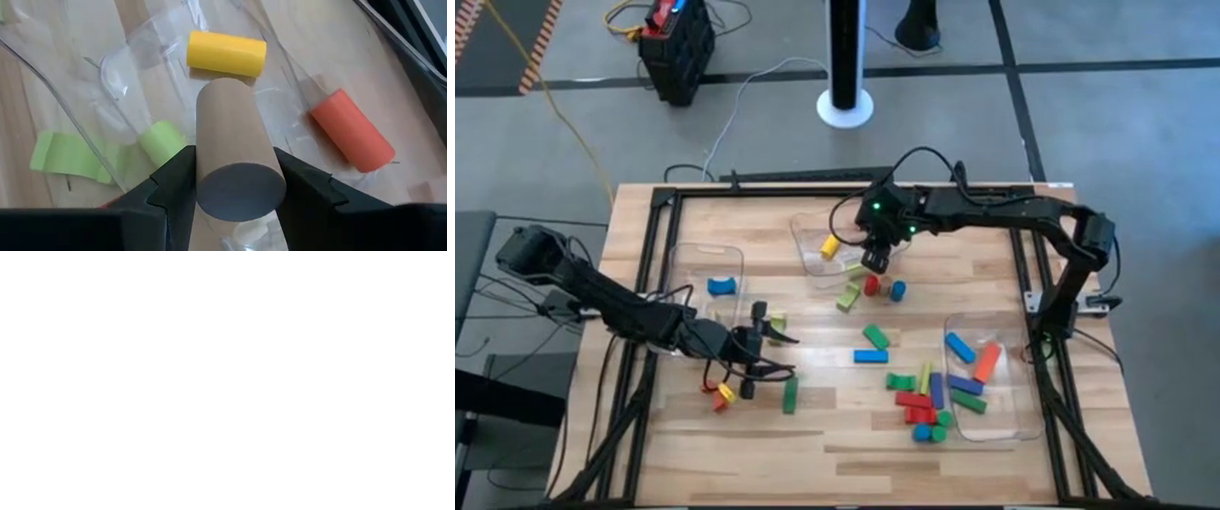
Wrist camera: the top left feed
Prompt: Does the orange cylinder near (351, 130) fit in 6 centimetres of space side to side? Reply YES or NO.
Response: YES

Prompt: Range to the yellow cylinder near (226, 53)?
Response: ~19.2 centimetres

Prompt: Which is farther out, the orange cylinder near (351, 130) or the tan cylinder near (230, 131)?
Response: the orange cylinder

